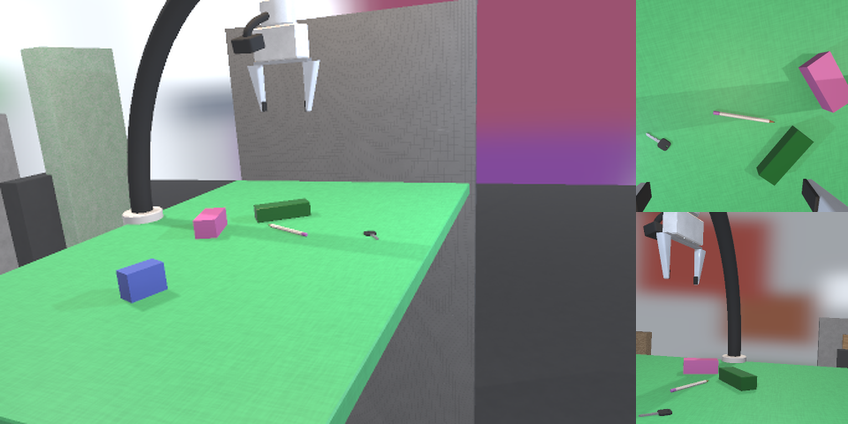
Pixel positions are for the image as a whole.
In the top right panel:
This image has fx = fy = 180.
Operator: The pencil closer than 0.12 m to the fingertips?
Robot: no
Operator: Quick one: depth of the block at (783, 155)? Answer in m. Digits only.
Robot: 0.340
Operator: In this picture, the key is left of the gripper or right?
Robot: left
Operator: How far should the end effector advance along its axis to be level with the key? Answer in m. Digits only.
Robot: 0.230
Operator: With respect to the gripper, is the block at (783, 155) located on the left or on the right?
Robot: right
